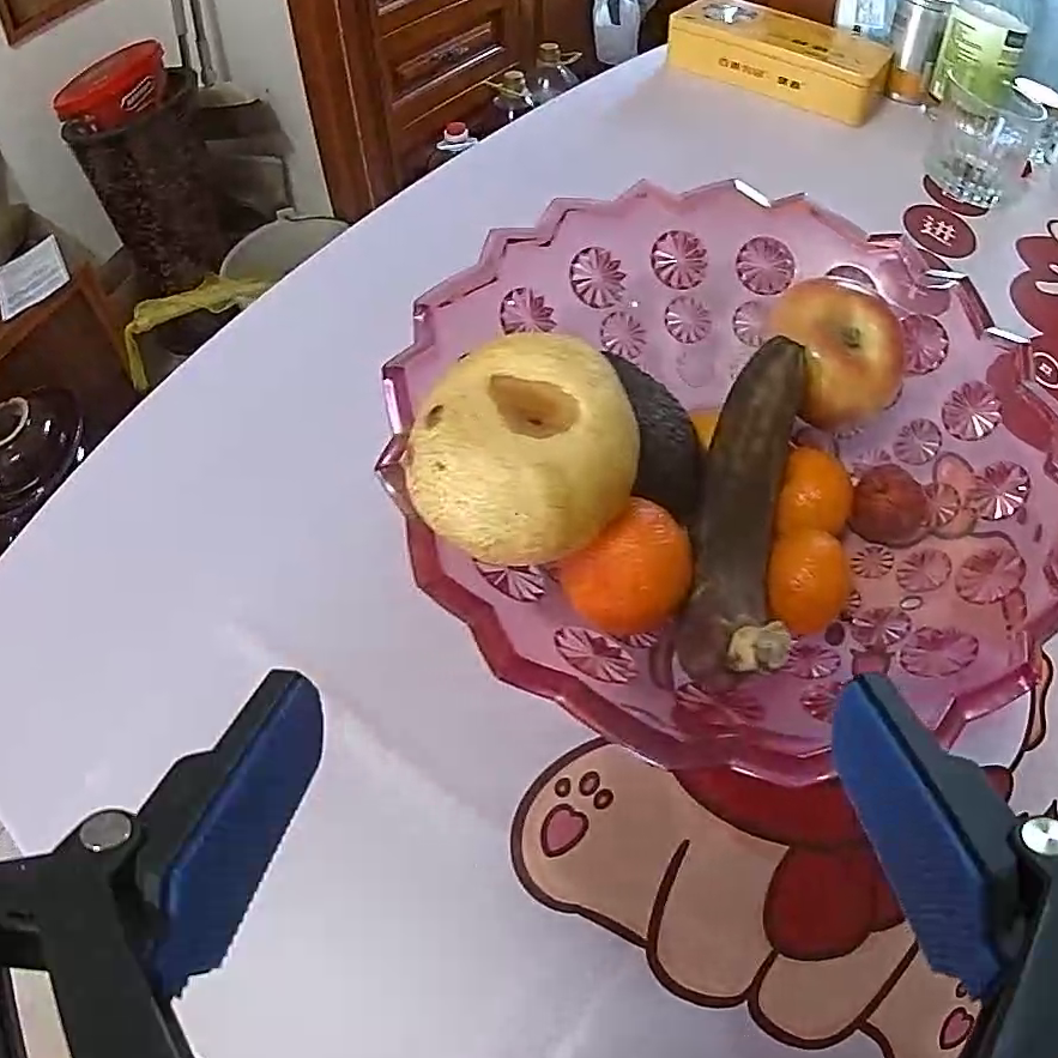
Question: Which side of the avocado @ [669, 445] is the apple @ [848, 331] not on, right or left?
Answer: Left.

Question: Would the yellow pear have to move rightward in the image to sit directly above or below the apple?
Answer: Yes.

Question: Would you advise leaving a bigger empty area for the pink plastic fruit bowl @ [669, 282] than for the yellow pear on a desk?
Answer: Yes.

